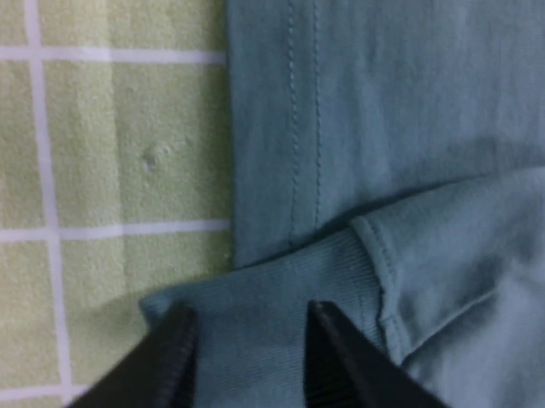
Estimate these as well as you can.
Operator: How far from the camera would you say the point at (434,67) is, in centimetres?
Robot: Approx. 13.4 centimetres.
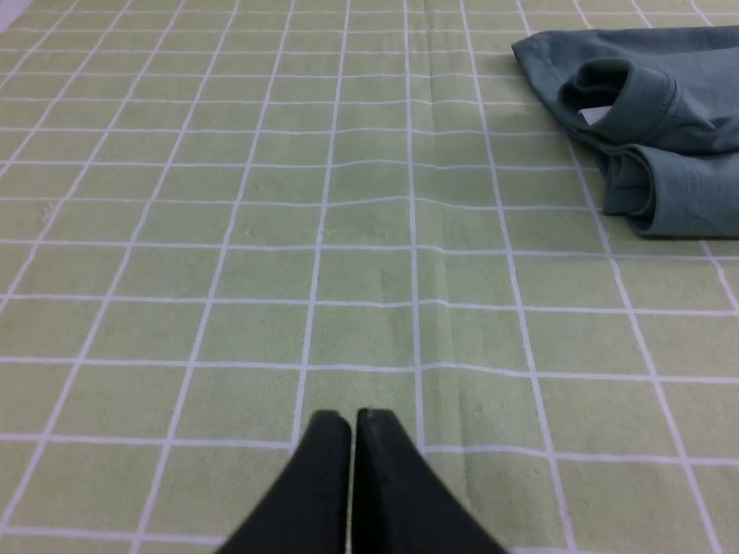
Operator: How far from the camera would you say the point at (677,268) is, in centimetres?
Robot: Approx. 34.7 centimetres.
